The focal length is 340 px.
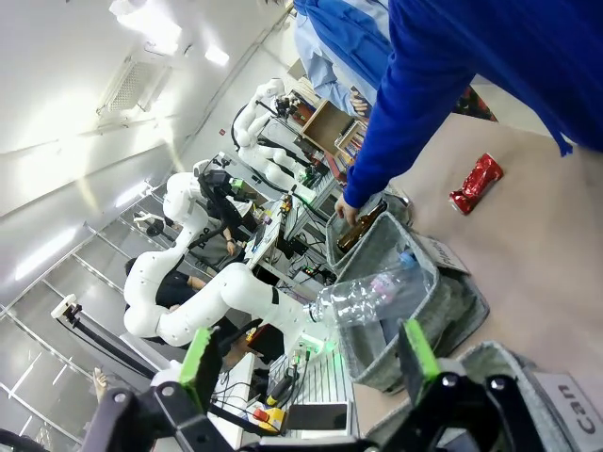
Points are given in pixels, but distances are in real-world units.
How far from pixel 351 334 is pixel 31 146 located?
9.082 feet

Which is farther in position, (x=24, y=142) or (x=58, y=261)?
(x=58, y=261)

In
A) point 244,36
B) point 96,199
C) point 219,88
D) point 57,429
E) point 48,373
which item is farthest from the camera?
point 219,88

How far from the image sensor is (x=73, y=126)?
7.876ft

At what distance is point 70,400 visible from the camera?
2.187m

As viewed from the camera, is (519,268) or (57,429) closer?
(519,268)

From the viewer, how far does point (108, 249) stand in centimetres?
360.1

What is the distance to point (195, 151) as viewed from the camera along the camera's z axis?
5.063m

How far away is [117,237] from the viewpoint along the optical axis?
149.60 inches

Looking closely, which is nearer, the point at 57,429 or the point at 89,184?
the point at 57,429

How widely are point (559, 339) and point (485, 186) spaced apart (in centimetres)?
36.0

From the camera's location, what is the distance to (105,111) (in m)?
2.673

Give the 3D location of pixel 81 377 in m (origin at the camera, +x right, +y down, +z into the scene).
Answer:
(-1.960, 1.274, 2.408)

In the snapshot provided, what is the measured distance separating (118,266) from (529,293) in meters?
3.972

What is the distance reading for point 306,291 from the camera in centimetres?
263.9

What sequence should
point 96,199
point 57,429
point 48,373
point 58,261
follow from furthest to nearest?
point 96,199 → point 58,261 → point 48,373 → point 57,429

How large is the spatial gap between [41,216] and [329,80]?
3069mm

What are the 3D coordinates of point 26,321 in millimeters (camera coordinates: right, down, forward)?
(-2554, 814, 2363)

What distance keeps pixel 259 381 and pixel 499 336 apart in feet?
3.484

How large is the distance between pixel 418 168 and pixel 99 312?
3306 mm

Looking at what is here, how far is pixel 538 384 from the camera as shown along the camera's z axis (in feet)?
0.785

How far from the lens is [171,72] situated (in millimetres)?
3342

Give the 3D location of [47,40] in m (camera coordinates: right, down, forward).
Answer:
(-1.640, -1.247, 1.497)
